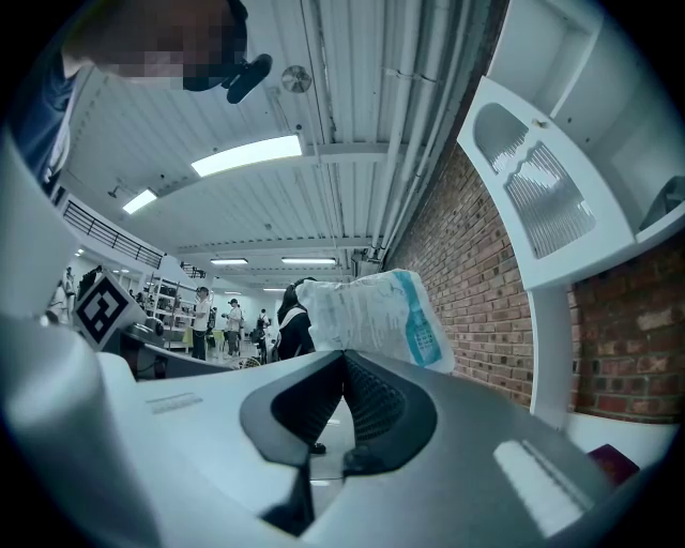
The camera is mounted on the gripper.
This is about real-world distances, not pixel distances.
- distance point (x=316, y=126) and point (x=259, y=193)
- 125 cm
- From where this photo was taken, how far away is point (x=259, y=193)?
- 197 cm
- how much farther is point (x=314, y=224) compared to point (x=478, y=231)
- 192 cm
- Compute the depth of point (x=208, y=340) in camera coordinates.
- 293 cm
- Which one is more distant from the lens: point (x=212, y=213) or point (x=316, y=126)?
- Point (x=212, y=213)
